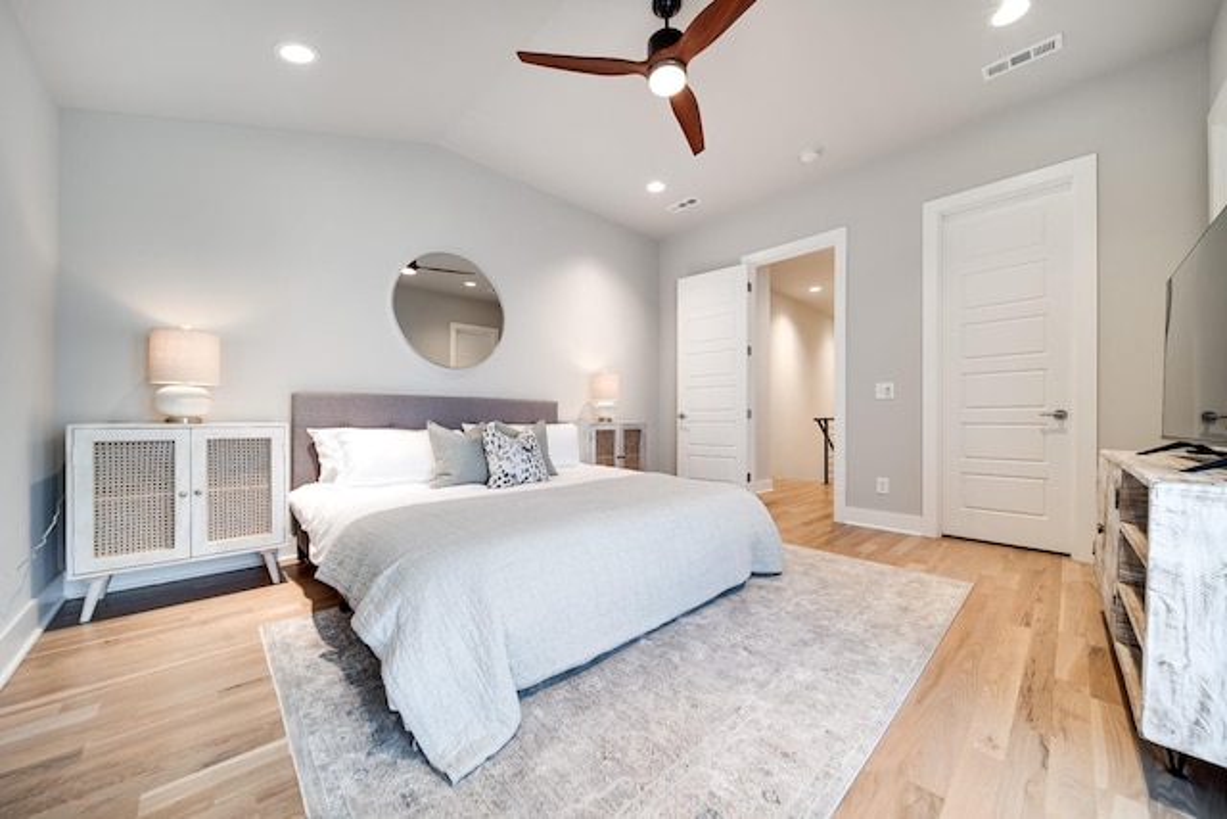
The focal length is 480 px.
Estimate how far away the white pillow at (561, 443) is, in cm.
353.9
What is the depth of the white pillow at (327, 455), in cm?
280.1
